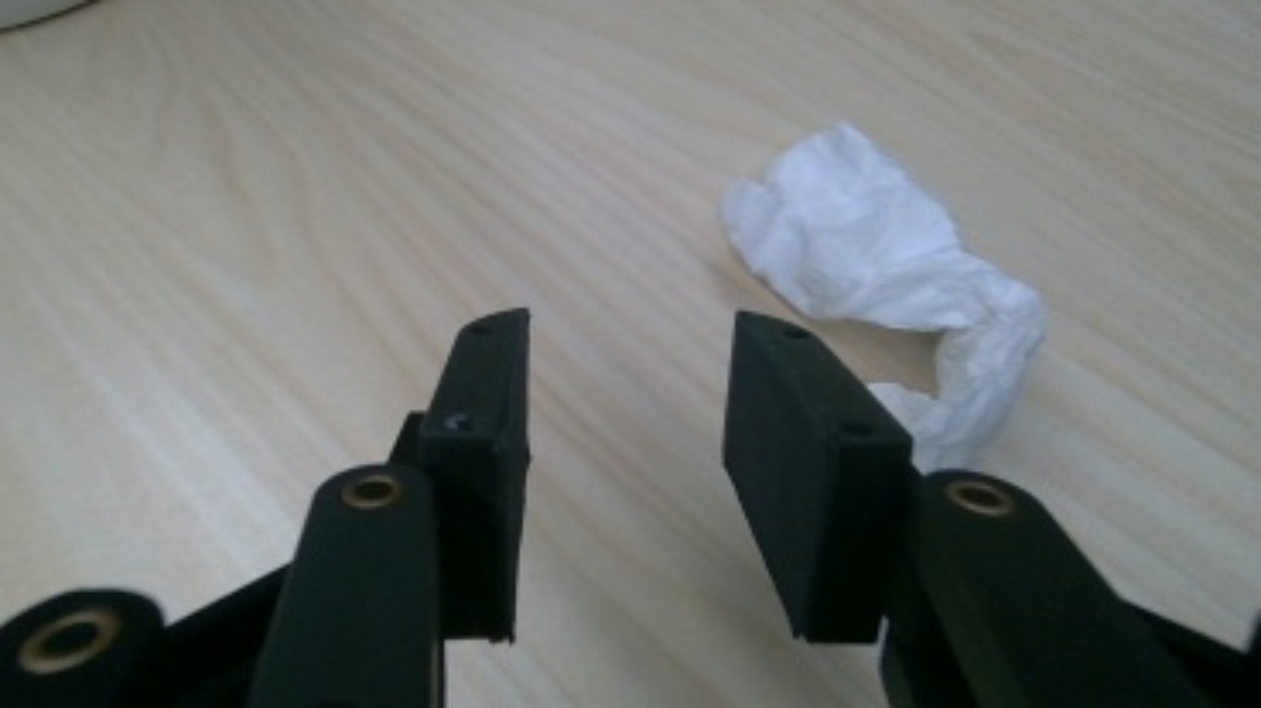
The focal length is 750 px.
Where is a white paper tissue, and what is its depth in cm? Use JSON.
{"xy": [842, 234], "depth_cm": 17.1}
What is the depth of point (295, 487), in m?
0.174
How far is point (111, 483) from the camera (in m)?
0.178
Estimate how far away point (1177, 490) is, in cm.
15.7
